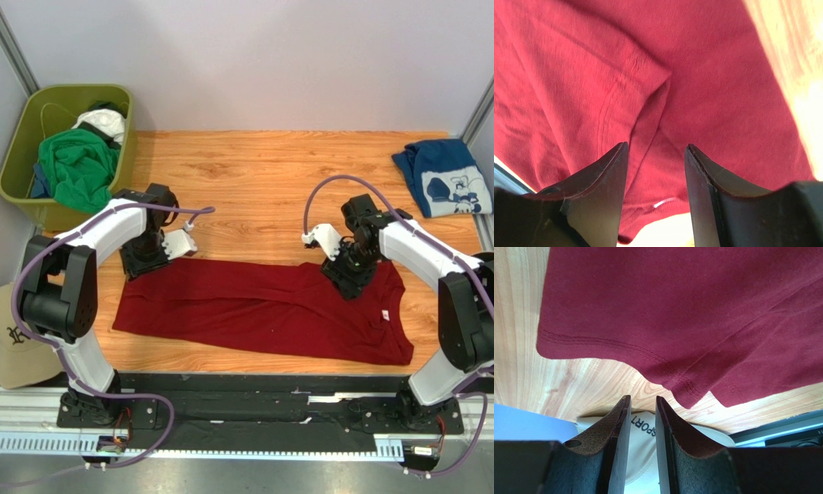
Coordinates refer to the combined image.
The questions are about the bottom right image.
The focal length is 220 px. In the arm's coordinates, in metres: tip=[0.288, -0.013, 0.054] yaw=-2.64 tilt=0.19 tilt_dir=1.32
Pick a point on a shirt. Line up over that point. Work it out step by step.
Shirt: at (710, 314)
Spot straight below the gripper: (648, 365)
Gap right in the image: about 0.032 m
Gap up in the image: about 0.053 m
Image right, in the arm's axes = (cos(yaw), sin(yaw)) = (cos(-2.64), sin(-2.64)) = (-0.877, -0.481)
Image up, in the arm's axes = (-sin(yaw), cos(yaw)) = (0.481, -0.877)
Move = gap right * image right + gap up * image up = 0.032 * (-0.877, -0.481) + 0.053 * (0.481, -0.877) = (-0.003, -0.062) m
Target = tip + move = (0.288, -0.013) + (-0.003, -0.062) = (0.285, -0.075) m
Distance to move = sqrt((-0.003)^2 + (-0.062)^2) = 0.062 m
Lined up to begin with (within 0.02 m)? 0.062 >= 0.02, so no
